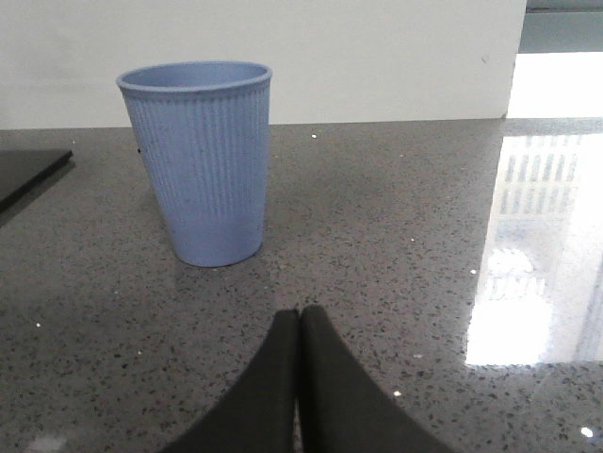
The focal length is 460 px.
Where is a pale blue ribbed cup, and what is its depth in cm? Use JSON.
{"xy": [198, 113], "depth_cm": 21.9}
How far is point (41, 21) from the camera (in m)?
0.50
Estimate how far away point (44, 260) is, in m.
0.29
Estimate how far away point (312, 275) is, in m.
0.27
